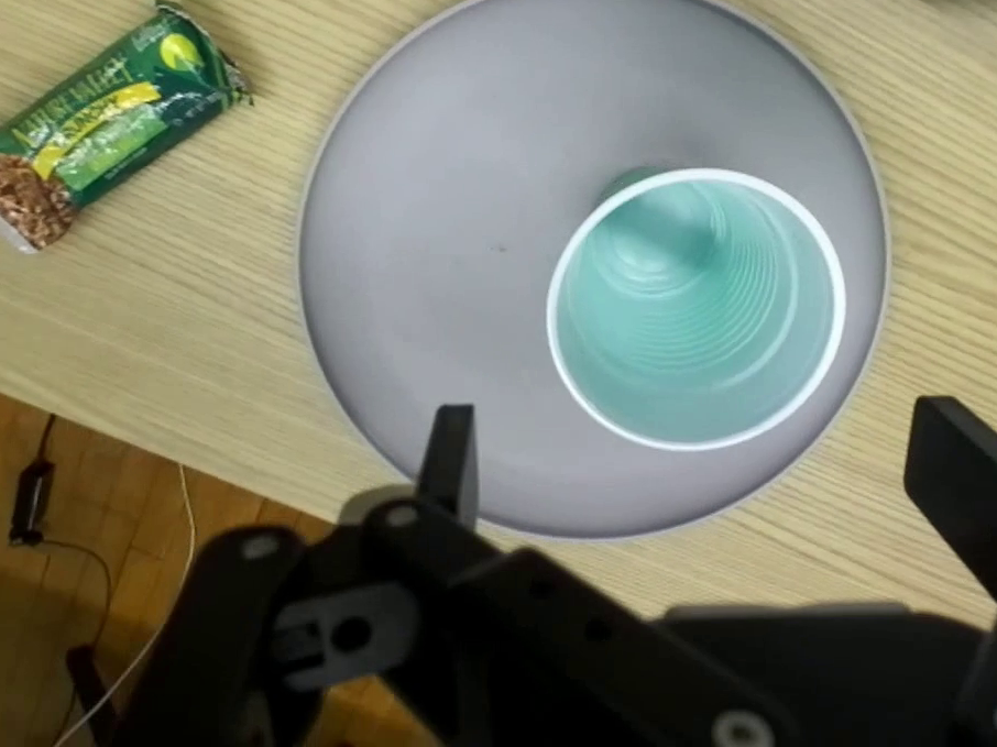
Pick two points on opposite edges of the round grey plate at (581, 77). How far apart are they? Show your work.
Actual size ≈ 26.4 cm
Edges: (339, 116), (849, 394)
Apparent size = sqrt((849 - 339)^2 + (394 - 116)^2) = 581 px
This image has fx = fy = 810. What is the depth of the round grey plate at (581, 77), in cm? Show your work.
Distance from the camera = focal length * actual size / apparent size = 810 * 26.4 / 581 = 36.8 cm
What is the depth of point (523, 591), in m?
0.093
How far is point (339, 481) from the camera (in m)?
0.427
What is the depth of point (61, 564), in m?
1.428
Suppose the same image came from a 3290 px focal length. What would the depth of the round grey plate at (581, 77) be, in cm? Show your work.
Distance from the camera = focal length * actual size / apparent size = 3290 * 26.4 / 581 = 149.5 cm
